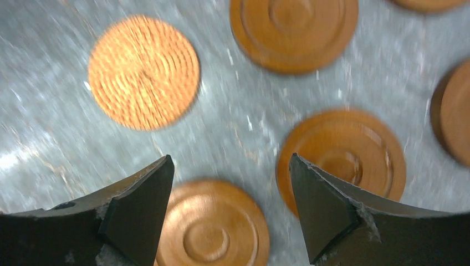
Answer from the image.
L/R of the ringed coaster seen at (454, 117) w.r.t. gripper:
right
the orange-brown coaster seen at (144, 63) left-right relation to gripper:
left
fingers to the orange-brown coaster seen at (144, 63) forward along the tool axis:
10 centimetres
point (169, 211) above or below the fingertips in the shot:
below
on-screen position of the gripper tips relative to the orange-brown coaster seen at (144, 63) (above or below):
below
